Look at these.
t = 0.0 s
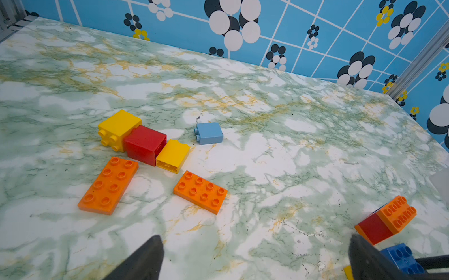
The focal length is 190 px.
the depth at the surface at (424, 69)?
~66.0 centimetres
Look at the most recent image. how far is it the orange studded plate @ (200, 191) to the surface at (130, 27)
~47.5 centimetres
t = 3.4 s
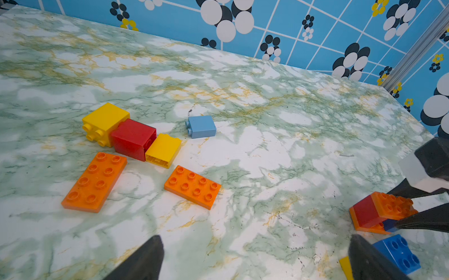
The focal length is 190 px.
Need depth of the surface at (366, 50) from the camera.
~65.7 centimetres
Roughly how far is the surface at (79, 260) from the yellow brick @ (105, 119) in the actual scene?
~14.7 centimetres
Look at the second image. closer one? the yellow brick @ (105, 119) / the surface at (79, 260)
the surface at (79, 260)
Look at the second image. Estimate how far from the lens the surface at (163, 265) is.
~20.4 centimetres
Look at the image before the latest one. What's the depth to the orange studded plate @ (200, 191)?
~26.1 centimetres
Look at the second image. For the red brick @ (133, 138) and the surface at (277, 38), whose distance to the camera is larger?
the surface at (277, 38)
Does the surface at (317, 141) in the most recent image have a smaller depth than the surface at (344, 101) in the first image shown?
yes
